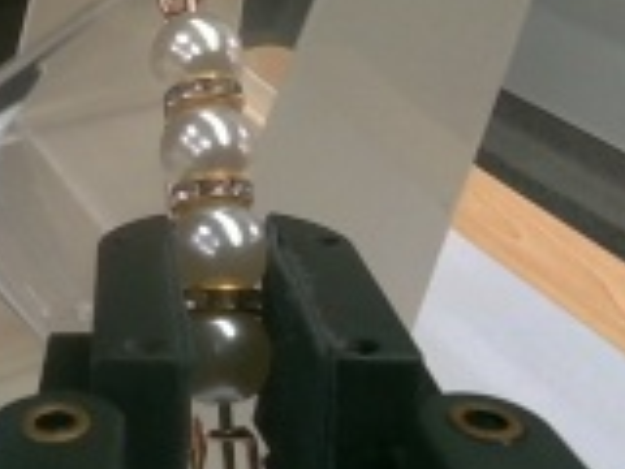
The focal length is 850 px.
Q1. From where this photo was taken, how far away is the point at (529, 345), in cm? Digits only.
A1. 44.7

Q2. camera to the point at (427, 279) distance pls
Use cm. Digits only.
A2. 28.4

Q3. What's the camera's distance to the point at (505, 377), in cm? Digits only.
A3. 42.6

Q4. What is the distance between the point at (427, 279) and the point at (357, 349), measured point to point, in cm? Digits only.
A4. 20.7

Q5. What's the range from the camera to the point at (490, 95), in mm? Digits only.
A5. 246

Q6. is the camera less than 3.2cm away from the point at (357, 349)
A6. No.

